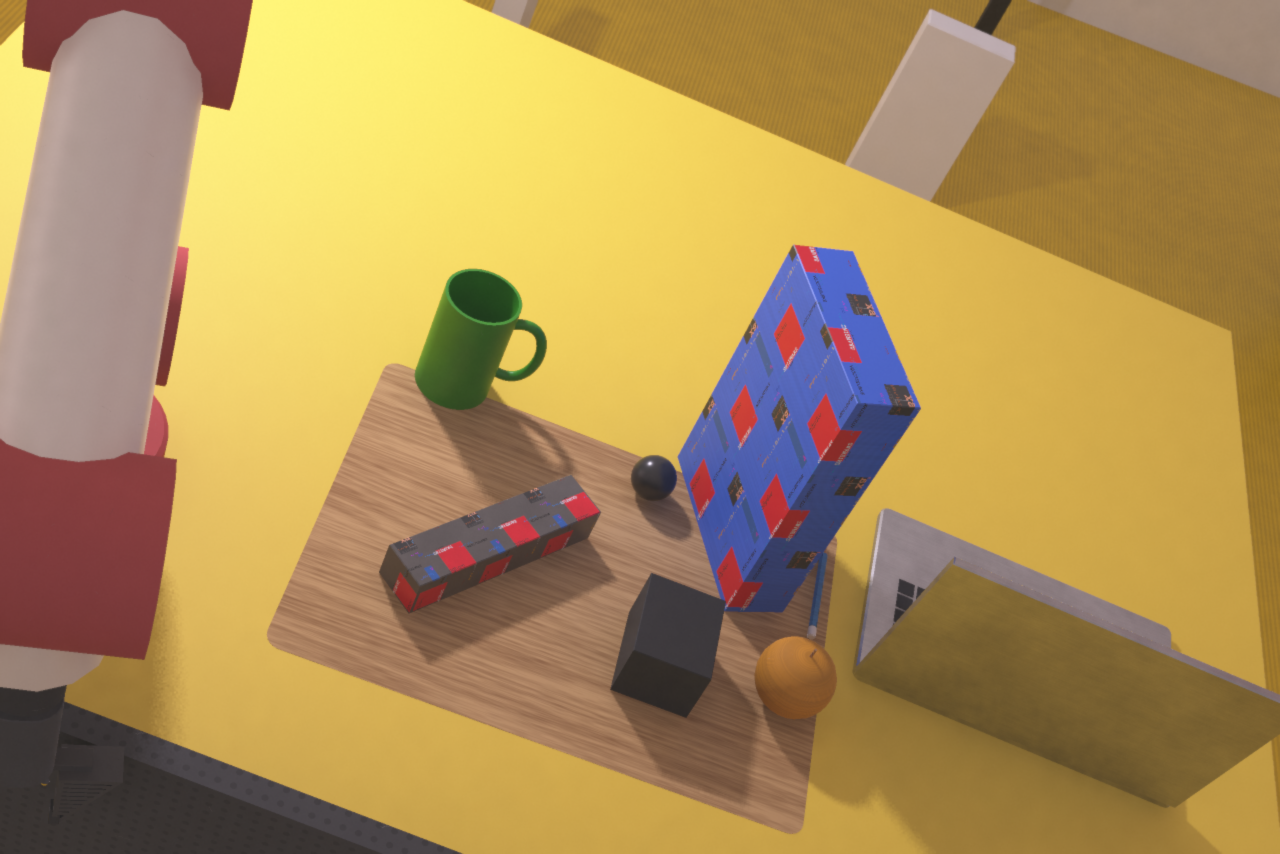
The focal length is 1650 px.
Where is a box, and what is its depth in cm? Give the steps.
Position in the image: (669, 645)
Opposite edges: (649, 703), (691, 588)
Apparent span = sqrt((691 - 649)**2 + (703 - 588)**2) = 122 px
True span ~ 10.2 cm
Depth = focal length * true span / apparent span = 1650 * 10.2 / 122 = 138.0 cm
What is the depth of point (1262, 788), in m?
1.56
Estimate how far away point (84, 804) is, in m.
1.00
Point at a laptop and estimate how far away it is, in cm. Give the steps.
Position in the image: (1050, 667)
Opposite edges: (865, 591), (1250, 754)
Apparent span = sqrt((1250 - 865)**2 + (754 - 591)**2) = 418 px
True span ~ 35.9 cm
Depth = focal length * true span / apparent span = 1650 * 35.9 / 418 = 141.7 cm
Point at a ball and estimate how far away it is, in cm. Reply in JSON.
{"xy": [653, 477], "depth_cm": 150.5}
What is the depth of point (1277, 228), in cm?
422.9
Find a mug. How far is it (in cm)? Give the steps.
Position in the image: (473, 344)
Opposite edges: (463, 409), (508, 282)
Apparent span = sqrt((508 - 463)**2 + (409 - 282)**2) = 135 px
True span ~ 12.5 cm
Depth = focal length * true span / apparent span = 1650 * 12.5 / 135 = 152.8 cm
